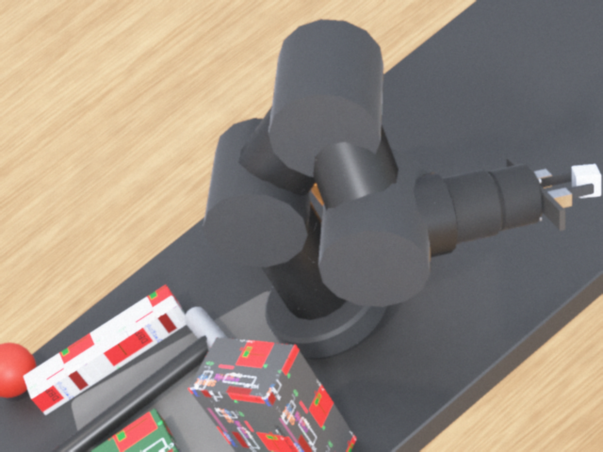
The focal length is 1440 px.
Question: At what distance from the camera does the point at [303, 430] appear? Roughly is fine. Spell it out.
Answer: One hundred forty-one centimetres.

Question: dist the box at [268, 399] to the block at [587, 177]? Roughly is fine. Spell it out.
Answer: Forty centimetres.

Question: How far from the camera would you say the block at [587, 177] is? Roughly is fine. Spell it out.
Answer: One hundred forty-six centimetres.

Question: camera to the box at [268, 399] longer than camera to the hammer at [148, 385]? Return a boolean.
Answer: False

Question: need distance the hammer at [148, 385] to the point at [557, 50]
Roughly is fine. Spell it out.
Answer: Sixty-six centimetres.

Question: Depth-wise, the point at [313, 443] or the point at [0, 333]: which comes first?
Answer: The point at [313, 443].

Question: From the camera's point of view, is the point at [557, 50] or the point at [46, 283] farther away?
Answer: The point at [46, 283].

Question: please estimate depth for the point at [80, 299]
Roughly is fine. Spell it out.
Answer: Two hundred ninety-one centimetres.

